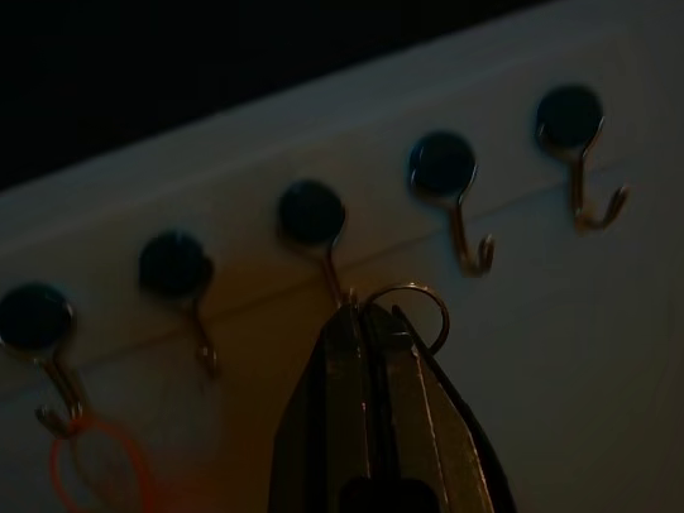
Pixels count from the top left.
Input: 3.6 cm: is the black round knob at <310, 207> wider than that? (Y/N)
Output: N
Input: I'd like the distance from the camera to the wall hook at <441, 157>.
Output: The estimated depth of the wall hook at <441, 157> from the camera is 14.6 cm.
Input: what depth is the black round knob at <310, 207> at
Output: From the viewpoint of this photo, the black round knob at <310, 207> is 14.4 cm away.
